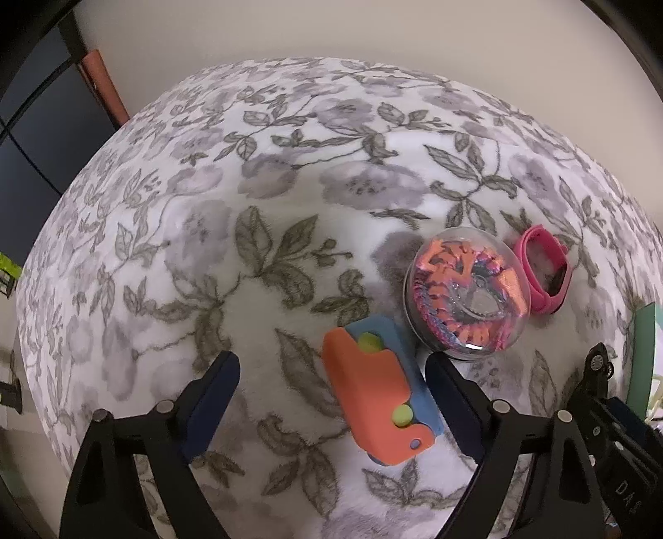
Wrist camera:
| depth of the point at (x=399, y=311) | 14 centimeters |
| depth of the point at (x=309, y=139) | 20 centimeters |
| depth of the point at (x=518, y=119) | 21 centimeters |
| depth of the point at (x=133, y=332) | 14 centimeters |
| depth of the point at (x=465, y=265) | 11 centimeters |
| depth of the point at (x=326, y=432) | 12 centimeters |
